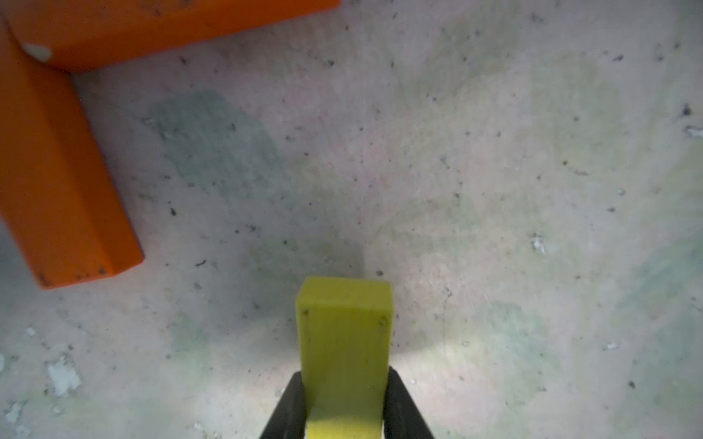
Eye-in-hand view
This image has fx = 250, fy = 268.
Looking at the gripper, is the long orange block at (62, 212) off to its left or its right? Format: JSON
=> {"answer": "left"}
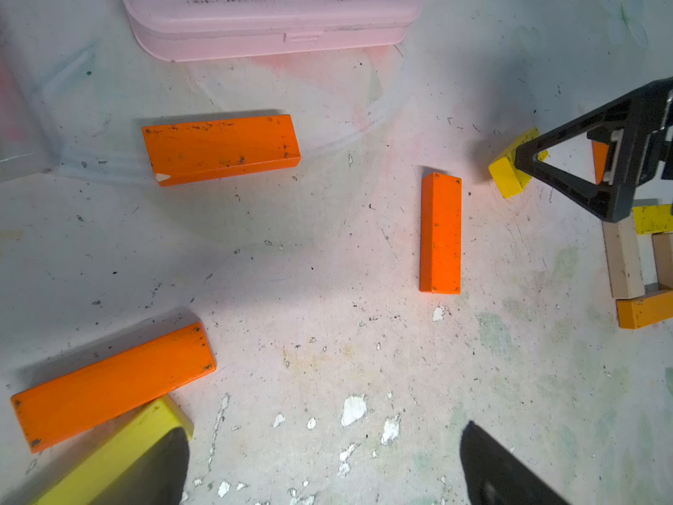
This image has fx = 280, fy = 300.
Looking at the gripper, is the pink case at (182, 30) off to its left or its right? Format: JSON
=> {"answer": "left"}
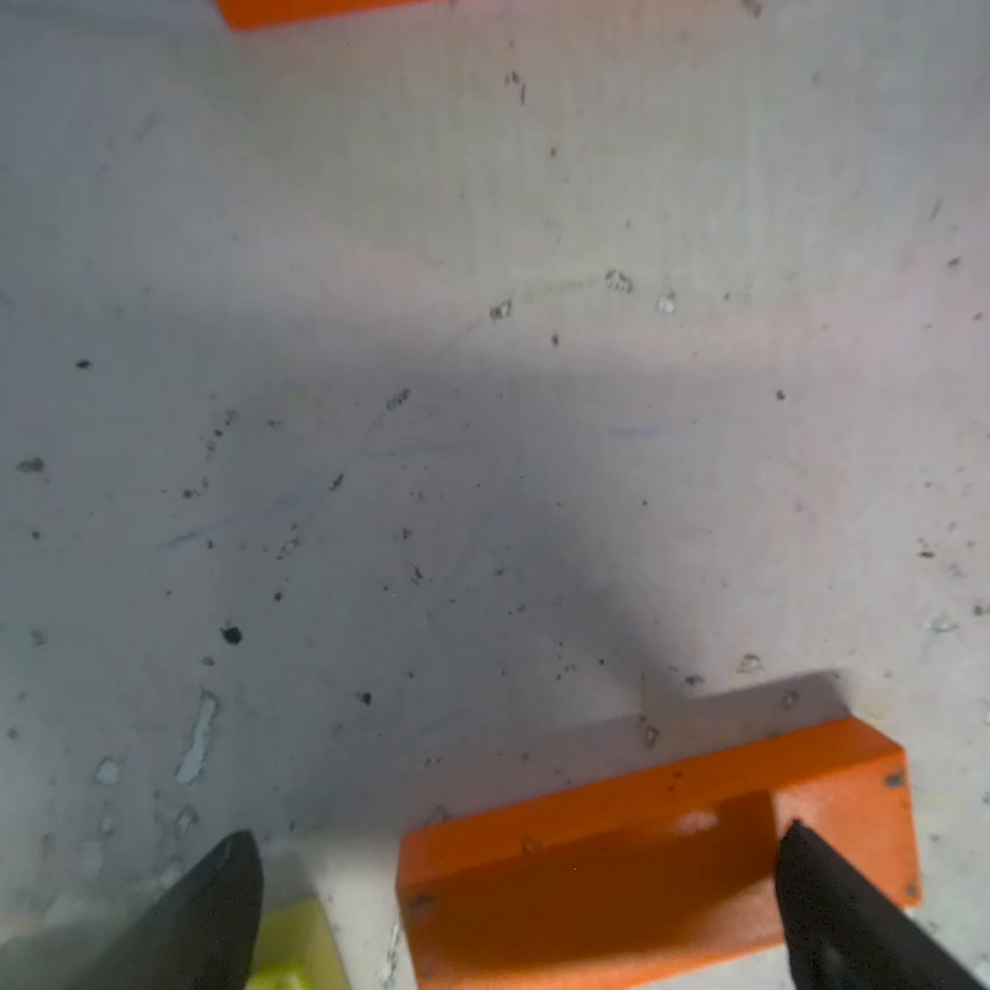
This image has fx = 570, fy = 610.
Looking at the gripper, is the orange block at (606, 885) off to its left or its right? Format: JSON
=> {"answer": "right"}
